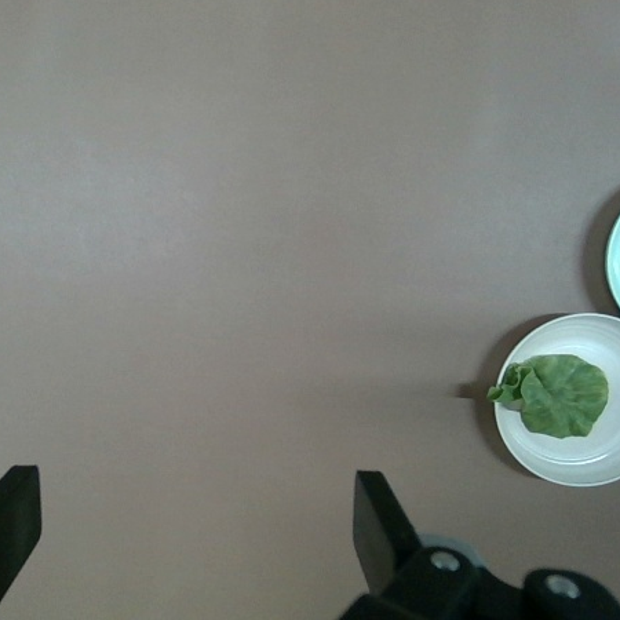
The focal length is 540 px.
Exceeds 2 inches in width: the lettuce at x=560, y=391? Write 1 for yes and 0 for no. 1
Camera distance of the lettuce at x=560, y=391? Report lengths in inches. 23.6
